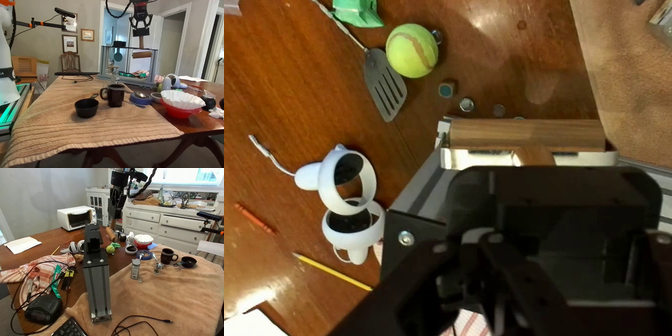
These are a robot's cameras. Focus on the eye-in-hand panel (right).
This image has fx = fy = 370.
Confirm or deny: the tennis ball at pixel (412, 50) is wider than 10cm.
no
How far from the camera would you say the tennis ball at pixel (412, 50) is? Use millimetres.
433mm
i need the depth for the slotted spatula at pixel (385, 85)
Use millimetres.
496mm
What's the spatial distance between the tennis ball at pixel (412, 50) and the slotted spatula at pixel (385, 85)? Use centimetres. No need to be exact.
8cm
